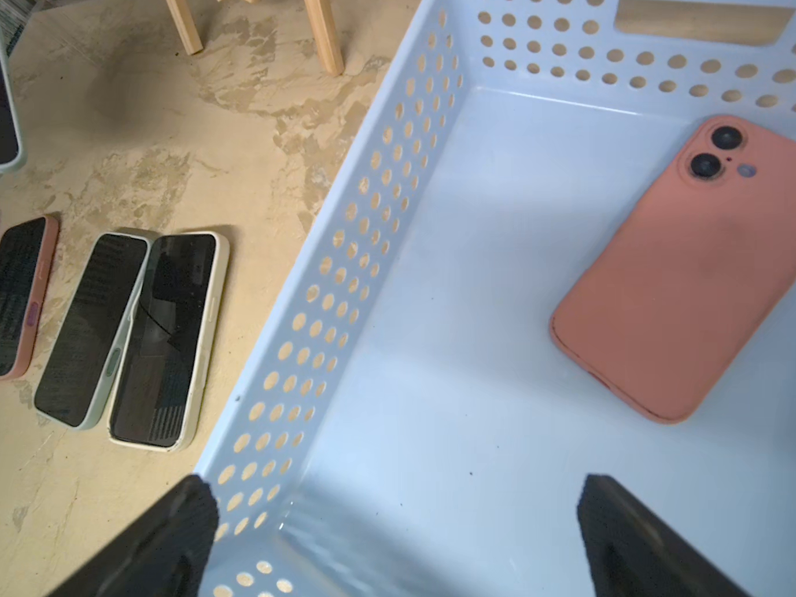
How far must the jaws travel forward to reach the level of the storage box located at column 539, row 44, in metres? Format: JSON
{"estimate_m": 0.202}
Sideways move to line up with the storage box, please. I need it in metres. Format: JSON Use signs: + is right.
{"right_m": 0.082}
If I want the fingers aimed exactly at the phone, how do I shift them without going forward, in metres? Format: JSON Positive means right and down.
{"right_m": 0.153, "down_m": -0.003}
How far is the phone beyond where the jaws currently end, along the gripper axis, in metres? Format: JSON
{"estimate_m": 0.117}
